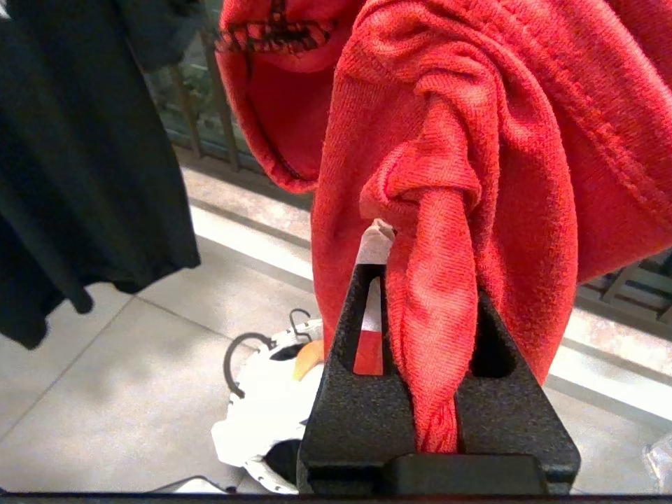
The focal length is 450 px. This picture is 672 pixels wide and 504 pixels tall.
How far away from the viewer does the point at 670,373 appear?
91.1 centimetres

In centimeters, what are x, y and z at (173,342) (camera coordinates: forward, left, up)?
(130.5, 45.3, -25.4)

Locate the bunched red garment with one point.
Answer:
(481,176)

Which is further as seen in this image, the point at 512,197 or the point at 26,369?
the point at 26,369

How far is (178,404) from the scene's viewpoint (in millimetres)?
1193

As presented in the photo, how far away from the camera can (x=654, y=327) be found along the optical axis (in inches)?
37.48

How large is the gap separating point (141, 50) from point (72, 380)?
99.2cm

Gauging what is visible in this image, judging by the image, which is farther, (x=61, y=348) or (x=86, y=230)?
(x=61, y=348)

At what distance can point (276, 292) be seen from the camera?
1401 millimetres

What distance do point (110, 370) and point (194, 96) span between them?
75.9 centimetres

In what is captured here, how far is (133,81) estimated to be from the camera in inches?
24.08

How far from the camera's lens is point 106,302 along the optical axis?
54.89 inches

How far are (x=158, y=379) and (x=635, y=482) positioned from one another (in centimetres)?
122.3

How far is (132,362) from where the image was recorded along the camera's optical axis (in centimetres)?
127.1

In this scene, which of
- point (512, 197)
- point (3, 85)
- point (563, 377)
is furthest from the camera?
point (563, 377)

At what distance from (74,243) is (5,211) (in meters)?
0.114

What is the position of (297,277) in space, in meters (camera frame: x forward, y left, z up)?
(1.375, 0.115, -0.077)

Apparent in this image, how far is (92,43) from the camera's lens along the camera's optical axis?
1.834 feet
